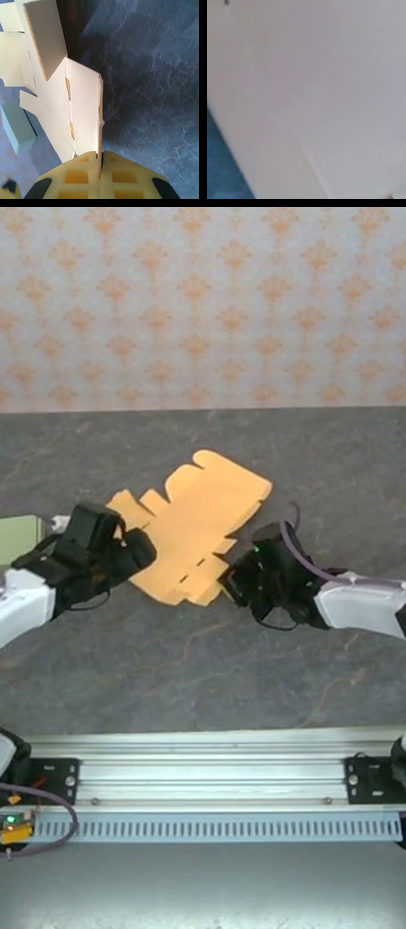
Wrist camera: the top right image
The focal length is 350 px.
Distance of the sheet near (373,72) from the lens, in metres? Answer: 0.235
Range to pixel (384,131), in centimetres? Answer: 23.2
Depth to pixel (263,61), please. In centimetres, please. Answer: 19.9
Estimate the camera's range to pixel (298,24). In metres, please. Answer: 0.213
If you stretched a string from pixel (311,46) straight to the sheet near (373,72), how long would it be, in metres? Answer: 0.048
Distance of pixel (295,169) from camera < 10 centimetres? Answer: no
